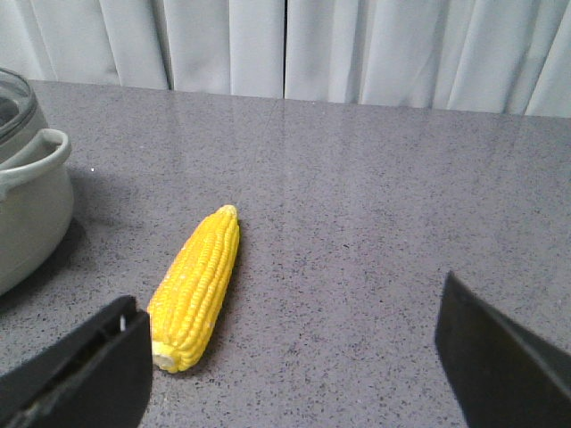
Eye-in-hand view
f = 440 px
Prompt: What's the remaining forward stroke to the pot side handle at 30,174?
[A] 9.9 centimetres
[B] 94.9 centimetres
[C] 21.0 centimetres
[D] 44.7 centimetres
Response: [C] 21.0 centimetres

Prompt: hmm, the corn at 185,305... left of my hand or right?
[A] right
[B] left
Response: [B] left

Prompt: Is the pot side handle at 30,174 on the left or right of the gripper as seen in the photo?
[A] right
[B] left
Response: [B] left

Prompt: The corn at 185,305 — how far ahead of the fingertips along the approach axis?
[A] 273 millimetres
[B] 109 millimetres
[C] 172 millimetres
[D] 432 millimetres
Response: [C] 172 millimetres

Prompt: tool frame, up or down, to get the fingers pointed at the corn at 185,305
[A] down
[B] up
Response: [A] down

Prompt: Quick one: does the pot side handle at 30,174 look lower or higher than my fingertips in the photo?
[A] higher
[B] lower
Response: [A] higher

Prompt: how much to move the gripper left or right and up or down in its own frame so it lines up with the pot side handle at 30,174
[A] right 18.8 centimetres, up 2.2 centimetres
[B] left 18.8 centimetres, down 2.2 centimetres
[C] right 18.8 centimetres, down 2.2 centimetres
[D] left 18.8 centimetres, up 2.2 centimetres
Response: [B] left 18.8 centimetres, down 2.2 centimetres

